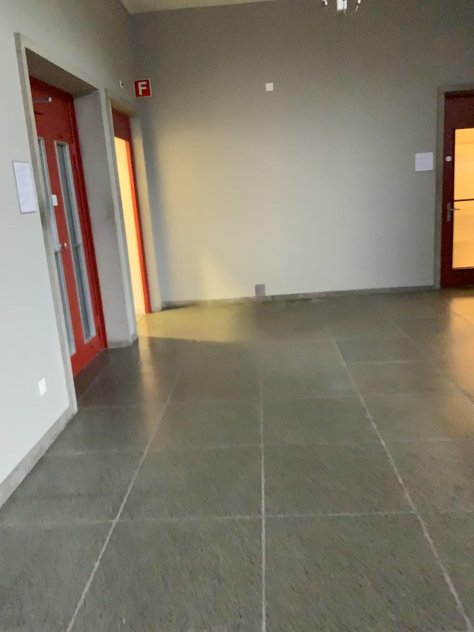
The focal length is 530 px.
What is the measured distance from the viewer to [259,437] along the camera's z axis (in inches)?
125

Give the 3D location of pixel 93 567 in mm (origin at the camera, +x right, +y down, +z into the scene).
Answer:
(-579, 1053, 2148)

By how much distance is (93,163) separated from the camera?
4.96 meters

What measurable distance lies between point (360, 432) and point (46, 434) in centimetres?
190

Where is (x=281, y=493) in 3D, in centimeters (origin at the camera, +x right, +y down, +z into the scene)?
(22, 90, 258)

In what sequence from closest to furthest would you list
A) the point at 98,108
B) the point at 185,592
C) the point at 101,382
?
the point at 185,592 < the point at 101,382 < the point at 98,108

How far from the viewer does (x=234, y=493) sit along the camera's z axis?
2605mm

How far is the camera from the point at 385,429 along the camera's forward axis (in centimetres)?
314

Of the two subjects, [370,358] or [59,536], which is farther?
[370,358]

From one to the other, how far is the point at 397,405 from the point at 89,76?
364 cm

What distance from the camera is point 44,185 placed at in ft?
12.4

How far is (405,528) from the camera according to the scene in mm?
2266

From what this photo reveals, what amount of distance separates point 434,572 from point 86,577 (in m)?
1.35

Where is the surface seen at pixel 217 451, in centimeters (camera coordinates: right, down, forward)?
(-11, 82, 303)

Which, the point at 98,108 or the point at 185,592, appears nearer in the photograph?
the point at 185,592

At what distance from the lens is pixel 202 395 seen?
389 cm

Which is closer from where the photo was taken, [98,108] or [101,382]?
[101,382]

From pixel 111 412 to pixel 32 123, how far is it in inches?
76.6

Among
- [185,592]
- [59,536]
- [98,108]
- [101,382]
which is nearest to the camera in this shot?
[185,592]

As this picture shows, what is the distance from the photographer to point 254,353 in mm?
4766

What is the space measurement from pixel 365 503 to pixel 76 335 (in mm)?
2899

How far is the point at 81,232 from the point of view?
4.72 m

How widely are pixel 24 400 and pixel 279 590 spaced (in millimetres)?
1821
